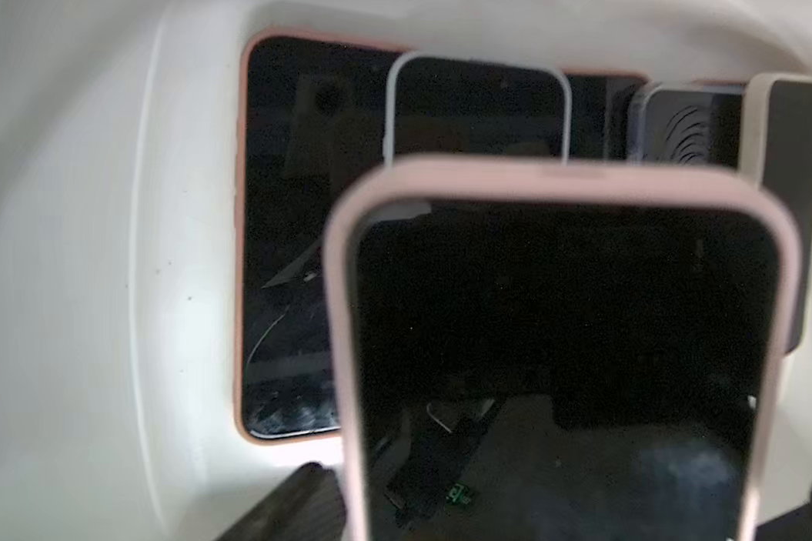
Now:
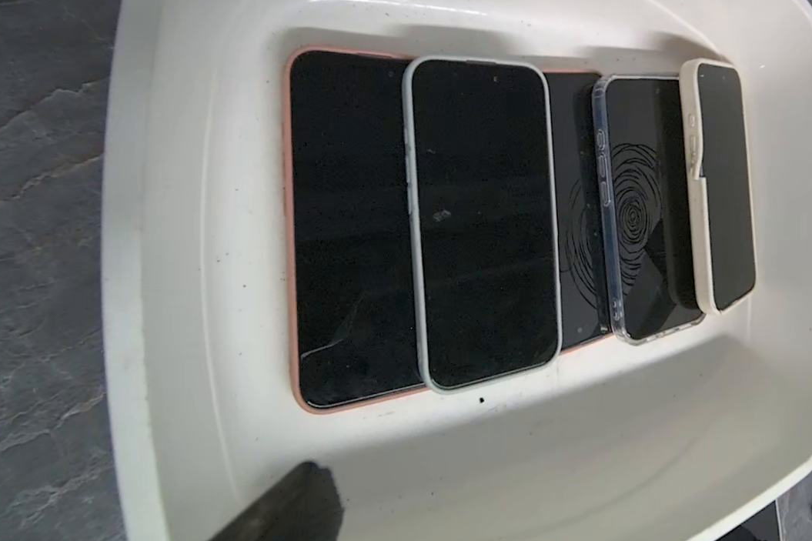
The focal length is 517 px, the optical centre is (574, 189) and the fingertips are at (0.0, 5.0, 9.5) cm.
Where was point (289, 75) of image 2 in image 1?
[247, 64]
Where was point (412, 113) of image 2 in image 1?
[394, 119]
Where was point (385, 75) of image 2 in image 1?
[367, 70]
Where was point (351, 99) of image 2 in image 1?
[323, 96]
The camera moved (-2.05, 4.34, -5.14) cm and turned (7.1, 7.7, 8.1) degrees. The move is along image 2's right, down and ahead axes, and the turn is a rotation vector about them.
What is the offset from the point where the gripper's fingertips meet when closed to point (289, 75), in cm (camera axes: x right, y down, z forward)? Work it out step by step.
Match in image 1: (247, 64)
Lens distortion: small
With the camera's turn undone = (247, 64) rotated by (-7.1, -7.7, -8.1) degrees = (136, 177)
Disparity in x = 136 - 289 = -153 px
Pixels from centre = 136 - 574 = -438 px
Depth = (focal length * move right - pixels from centre * move ahead) / disparity = (517 * (-2.05) - (-438) * (-5.14)) / (-153) = (-1059.85 - 2251.32) / (-153) = -3311.17 / (-153) = 21.6 cm
Right of the camera ≈ -11.9 cm
Down from the camera ≈ -4.5 cm
Offset = (right, down, depth) - fingertips = (-11.9, -4.5, 21.6) - (0.0, 5.0, 9.5) = (-11.9, -9.5, 12.1) cm
Between the fingers? no
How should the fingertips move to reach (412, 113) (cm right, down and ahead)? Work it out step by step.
Match in image 1: (394, 119)
Lens distortion: small
With the camera's turn undone = (394, 119) rotated by (-7.1, -7.7, -8.1) degrees = (309, 214)
Disparity in x = 309 - 412 = -103 px
Pixels from centre = 309 - 574 = -265 px
Depth = (focal length * move right - pixels from centre * move ahead) / disparity = (517 * (-2.05) - (-265) * (-5.14)) / (-103) = (-1059.85 - 1362.1) / (-103) = -2421.95 / (-103) = 23.5 cm
Right of the camera ≈ -7.4 cm
Down from the camera ≈ -3.3 cm
Offset = (right, down, depth) - fingertips = (-7.4, -3.3, 23.5) - (0.0, 5.0, 9.5) = (-7.4, -8.3, 14.0) cm
Between the fingers? no
